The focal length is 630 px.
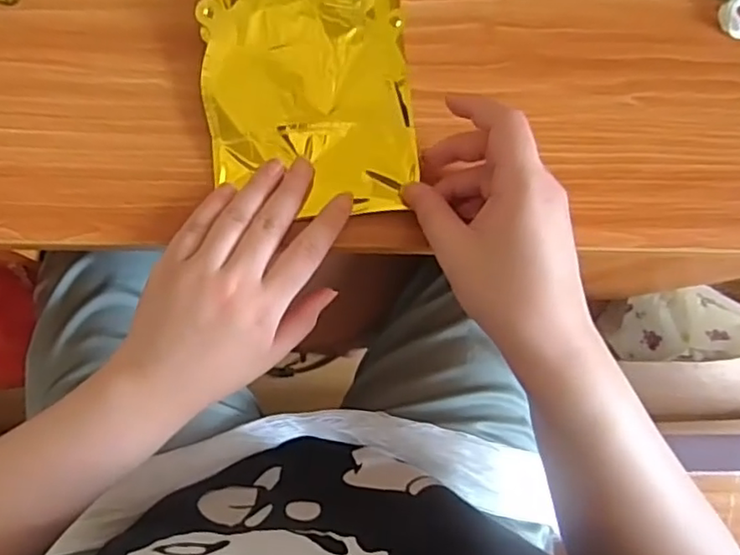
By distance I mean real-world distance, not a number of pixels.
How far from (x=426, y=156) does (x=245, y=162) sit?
109mm

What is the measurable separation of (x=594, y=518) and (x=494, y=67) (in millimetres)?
279

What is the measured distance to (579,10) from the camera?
0.428 m

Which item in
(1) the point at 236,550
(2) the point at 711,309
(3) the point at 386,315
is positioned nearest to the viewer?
(1) the point at 236,550

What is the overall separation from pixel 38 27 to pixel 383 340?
421 mm

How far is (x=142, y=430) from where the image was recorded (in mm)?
352

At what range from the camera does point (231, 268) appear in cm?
34.7

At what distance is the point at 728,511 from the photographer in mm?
770

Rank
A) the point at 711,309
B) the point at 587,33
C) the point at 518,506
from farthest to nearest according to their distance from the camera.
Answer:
the point at 711,309
the point at 518,506
the point at 587,33

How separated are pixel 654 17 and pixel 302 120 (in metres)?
0.247

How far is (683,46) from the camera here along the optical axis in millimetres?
436

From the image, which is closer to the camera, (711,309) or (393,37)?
(393,37)

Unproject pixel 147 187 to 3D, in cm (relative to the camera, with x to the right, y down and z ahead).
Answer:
(-13.3, -5.4, 36.7)

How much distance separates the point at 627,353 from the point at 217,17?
3.348ft

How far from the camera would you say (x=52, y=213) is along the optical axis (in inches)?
13.94

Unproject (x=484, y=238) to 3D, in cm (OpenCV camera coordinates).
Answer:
(6.0, -2.0, 33.4)

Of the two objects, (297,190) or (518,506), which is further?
(518,506)

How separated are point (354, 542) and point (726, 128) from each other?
36.2 centimetres

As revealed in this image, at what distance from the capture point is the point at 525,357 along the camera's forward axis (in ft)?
1.095

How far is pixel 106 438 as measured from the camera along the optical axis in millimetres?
343

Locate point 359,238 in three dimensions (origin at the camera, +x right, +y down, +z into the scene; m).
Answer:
(-0.007, -0.025, 0.395)

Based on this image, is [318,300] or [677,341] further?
[677,341]

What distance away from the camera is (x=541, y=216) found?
1.080 feet
